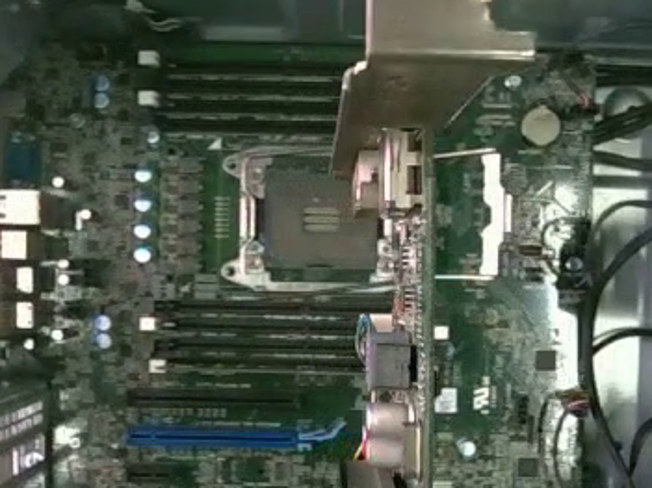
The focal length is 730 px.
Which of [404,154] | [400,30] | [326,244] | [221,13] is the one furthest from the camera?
[326,244]

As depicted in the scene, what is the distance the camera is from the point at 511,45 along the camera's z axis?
0.327ft

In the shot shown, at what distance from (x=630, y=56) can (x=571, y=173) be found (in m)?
0.070

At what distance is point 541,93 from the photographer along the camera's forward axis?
1.277 feet

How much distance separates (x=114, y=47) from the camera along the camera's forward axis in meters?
0.395

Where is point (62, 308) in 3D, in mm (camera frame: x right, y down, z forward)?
(-139, 35, 387)

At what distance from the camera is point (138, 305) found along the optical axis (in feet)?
1.277

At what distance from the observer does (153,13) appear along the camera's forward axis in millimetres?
362

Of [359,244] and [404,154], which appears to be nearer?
[404,154]

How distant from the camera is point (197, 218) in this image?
0.389 meters

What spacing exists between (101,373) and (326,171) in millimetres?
161

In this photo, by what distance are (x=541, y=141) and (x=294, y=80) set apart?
132 millimetres

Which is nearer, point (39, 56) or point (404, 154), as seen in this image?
point (404, 154)

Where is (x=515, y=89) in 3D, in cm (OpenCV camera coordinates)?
(9.9, -8.0, 39.0)

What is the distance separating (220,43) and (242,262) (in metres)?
0.114

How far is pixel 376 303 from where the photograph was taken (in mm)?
384

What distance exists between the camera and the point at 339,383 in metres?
0.383

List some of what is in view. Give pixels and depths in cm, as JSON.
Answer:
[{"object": "socket", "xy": [301, 221], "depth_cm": 38.7}]
